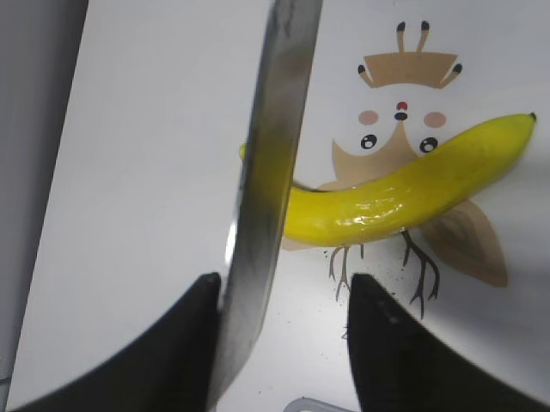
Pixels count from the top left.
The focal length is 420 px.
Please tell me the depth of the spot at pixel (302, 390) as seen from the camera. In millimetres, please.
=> It's roughly 283 mm from the lens.
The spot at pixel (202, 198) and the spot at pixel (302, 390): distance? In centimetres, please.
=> Estimated: 15.9 cm.
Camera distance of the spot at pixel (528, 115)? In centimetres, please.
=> 25.1 cm or so.
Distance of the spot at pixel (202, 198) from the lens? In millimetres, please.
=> About 338 mm.
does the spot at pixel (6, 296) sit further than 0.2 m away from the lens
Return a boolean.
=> true
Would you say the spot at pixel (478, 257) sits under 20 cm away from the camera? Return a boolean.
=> false
